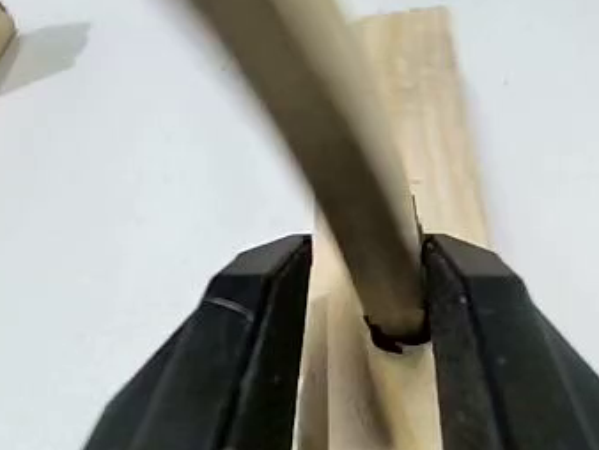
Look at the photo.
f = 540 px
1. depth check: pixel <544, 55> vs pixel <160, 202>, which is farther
pixel <544, 55>
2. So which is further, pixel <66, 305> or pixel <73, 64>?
pixel <73, 64>
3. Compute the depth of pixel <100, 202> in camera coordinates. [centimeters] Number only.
15.8
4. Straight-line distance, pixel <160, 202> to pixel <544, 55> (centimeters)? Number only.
13.9
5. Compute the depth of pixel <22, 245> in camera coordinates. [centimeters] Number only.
15.0
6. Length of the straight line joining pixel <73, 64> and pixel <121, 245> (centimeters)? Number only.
10.0
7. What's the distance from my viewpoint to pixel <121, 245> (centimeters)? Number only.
14.6
